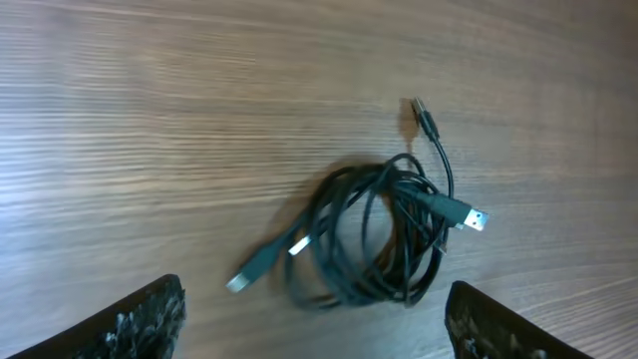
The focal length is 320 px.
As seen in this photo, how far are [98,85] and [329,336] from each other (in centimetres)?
20.0

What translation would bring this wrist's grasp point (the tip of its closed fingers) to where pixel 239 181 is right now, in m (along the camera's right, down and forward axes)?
(-0.046, -0.033, 0.097)

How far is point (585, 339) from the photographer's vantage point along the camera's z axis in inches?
13.26

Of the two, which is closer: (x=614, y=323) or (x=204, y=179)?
(x=204, y=179)

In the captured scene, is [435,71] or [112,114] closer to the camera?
[112,114]

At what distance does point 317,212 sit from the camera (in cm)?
20.6

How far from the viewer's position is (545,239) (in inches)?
12.32

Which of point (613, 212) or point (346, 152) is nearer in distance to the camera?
point (346, 152)

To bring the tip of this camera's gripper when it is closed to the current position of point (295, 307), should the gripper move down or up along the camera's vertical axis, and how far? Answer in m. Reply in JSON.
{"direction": "down", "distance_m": 0.047}

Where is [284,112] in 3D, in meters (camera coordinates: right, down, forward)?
(-0.022, -0.043, 0.205)

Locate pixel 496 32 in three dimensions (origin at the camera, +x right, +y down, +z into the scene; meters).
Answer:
(0.163, -0.136, 0.294)

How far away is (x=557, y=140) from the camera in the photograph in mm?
327

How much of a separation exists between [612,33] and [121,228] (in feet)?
1.76

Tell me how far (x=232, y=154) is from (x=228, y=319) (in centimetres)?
9.6

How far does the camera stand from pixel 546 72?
12.75 inches

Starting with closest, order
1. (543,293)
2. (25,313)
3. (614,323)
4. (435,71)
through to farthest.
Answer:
1. (25,313)
2. (435,71)
3. (543,293)
4. (614,323)

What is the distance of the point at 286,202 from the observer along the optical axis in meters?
0.20

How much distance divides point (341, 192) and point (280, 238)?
0.05 metres

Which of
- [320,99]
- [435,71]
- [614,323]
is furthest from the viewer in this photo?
[614,323]

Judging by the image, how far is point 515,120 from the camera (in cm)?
30.0

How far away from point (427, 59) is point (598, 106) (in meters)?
0.25

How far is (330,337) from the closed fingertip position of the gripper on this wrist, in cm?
13.8

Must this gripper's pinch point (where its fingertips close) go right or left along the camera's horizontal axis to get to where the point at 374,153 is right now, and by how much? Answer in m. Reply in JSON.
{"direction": "right", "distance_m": 0.040}

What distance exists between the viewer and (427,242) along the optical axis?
0.24m

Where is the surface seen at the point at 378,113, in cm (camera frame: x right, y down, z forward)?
(4.3, -4.9, 23.5)

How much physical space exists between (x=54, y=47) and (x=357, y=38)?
0.18m

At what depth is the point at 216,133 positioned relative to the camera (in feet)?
0.62
